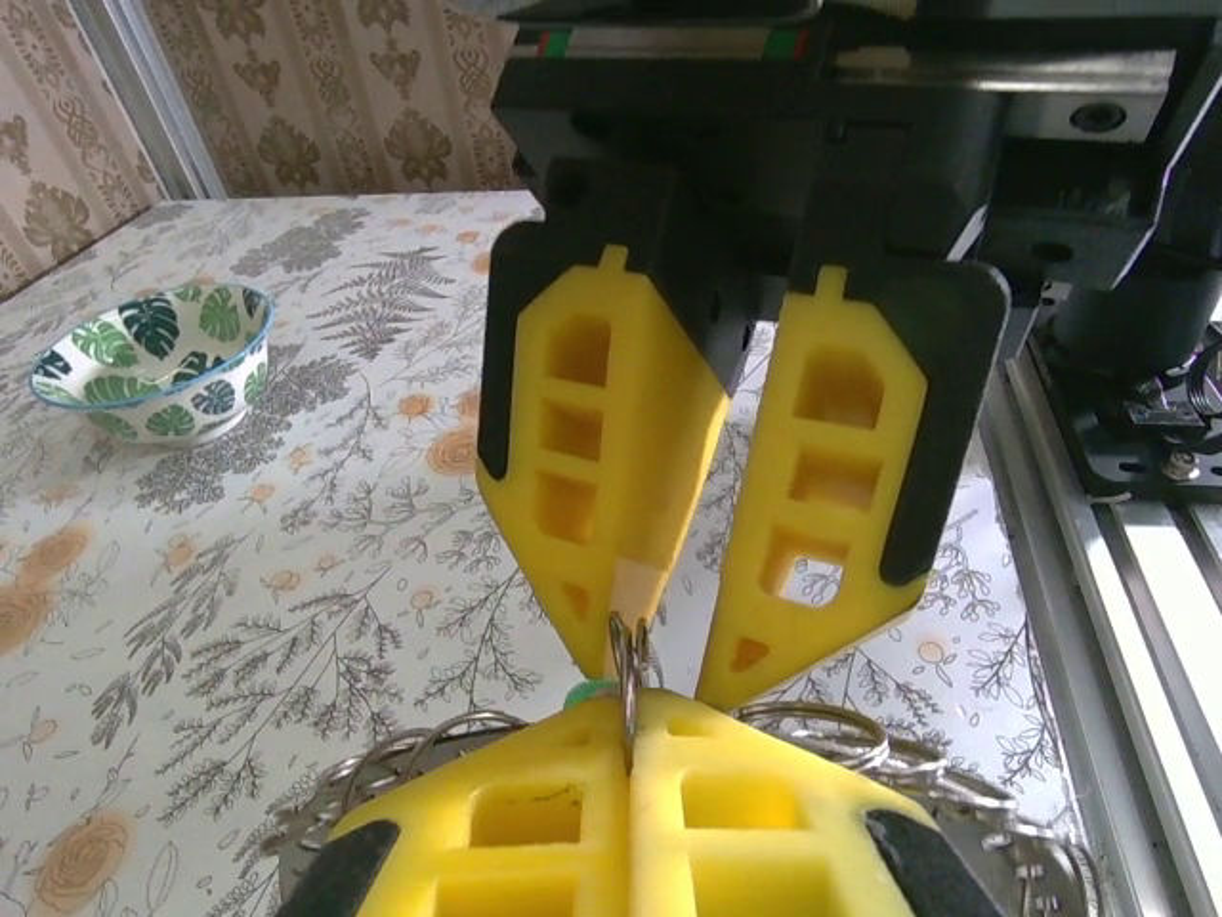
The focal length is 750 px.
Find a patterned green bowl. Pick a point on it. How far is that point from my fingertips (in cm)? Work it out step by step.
Where the fingertips would meet: at (631, 732), depth ≈ 9.4 cm
Patterned green bowl: at (167, 367), depth ≈ 44.5 cm
Forward = object depth - fingertip depth = 44.5 - 9.4 = 35.1 cm
Right of the fingertips ≈ -27.4 cm
Down from the fingertips ≈ -9.0 cm
Distance = √(forward² + right² + down²) = √(35.1² + (-27.4)² + (-9.0)²) = 45.4 cm
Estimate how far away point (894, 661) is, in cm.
26.9
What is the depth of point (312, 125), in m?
0.713
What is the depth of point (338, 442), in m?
0.402
